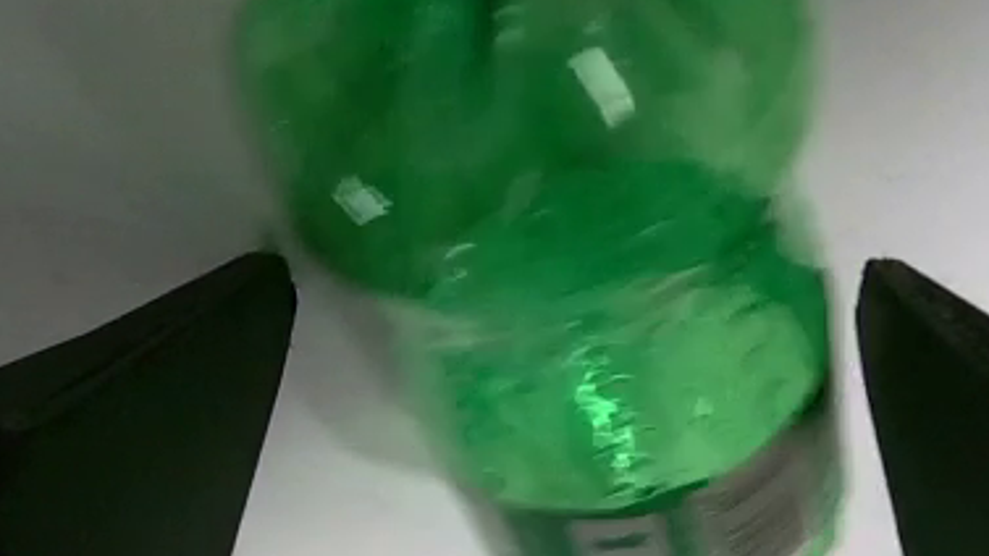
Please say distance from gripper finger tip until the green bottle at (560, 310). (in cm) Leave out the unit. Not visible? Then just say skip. 4.1
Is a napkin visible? No.
